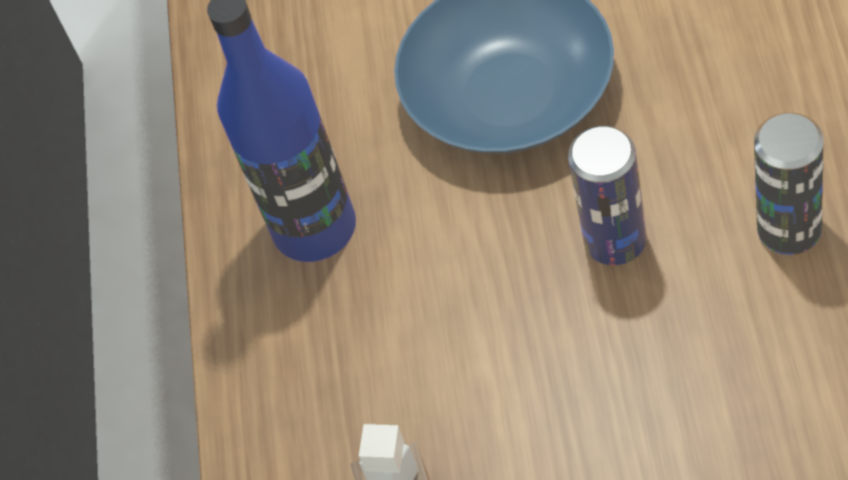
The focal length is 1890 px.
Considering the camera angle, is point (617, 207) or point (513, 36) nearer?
point (617, 207)

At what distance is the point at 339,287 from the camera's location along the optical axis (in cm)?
161.0

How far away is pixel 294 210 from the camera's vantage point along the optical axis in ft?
5.122

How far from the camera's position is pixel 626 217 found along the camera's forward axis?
4.974 ft

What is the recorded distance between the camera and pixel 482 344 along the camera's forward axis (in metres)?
1.557

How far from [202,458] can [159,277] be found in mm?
870

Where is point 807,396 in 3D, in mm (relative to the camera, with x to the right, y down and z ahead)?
(301, 123, 1483)

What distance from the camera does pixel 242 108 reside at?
1.462 metres

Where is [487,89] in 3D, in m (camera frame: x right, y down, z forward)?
(0.057, -0.135, 1.691)

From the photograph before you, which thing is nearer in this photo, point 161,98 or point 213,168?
point 213,168

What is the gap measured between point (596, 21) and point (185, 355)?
2.824 ft

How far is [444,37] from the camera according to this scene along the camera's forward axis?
1709 mm

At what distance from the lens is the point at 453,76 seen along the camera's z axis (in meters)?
1.704

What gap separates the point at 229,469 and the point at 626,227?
1.237 feet

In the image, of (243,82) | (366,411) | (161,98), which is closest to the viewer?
(243,82)

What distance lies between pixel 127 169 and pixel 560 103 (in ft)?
3.178

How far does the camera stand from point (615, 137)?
1.482 m

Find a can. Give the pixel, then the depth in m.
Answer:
(608, 195), 1.483 m
